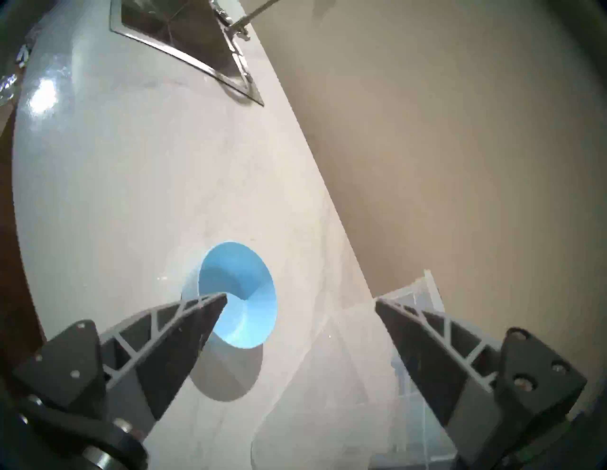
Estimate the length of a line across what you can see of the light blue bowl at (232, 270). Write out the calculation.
True span ≈ 11.7 cm
Opposite edges: (203, 258), (271, 331)
Apparent span = √((271 − 203)² + (331 − 258)²) = 100 px
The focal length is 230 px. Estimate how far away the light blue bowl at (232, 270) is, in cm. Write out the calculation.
Depth = focal length × true span ÷ apparent span = 230 × 11.7 ÷ 100 = 26.9 cm
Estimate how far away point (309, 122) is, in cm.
106.6
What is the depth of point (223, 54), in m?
0.531
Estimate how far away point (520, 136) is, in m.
0.749
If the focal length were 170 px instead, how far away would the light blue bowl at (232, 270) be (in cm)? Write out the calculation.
Depth = focal length × true span ÷ apparent span = 170 × 11.7 ÷ 100 = 19.9 cm
